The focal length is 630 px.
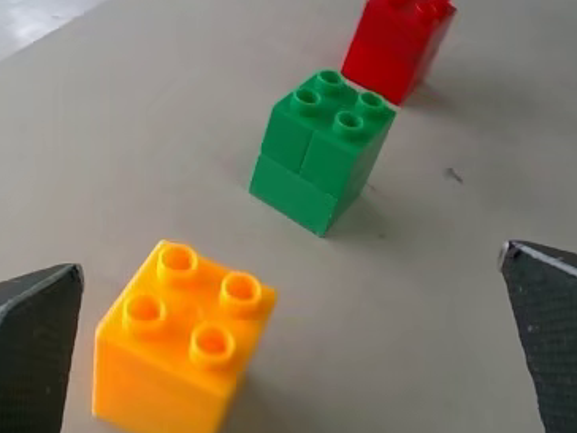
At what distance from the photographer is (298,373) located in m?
0.172

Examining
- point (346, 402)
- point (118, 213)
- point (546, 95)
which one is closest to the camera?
point (346, 402)

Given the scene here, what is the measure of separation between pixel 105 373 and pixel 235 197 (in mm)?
94

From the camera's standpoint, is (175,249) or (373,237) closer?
(175,249)

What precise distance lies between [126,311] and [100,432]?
38 mm

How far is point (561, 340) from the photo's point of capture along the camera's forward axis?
89 millimetres

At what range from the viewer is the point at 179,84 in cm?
25.9

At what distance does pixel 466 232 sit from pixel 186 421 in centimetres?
13.6

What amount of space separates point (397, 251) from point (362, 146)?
0.042 meters

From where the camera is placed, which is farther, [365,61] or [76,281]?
[365,61]

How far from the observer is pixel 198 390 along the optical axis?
12.8cm

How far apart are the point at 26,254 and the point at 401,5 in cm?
18.2

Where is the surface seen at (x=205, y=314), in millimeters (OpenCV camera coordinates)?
(-19, 22, 139)

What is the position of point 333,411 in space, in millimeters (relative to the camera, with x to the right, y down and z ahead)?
(12, 52, 166)

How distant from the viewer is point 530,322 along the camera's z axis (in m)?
0.098

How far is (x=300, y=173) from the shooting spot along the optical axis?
0.207 metres

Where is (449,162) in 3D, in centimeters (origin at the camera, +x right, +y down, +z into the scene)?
(6.5, -2.2, 26.2)

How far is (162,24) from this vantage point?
28.7cm

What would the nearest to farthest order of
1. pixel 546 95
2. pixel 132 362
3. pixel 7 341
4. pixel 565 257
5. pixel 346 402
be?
pixel 7 341, pixel 565 257, pixel 132 362, pixel 346 402, pixel 546 95

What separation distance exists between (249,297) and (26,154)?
0.111m

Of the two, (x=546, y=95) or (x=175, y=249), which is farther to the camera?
(x=546, y=95)

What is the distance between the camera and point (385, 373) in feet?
0.585

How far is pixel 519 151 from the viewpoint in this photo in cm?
28.0
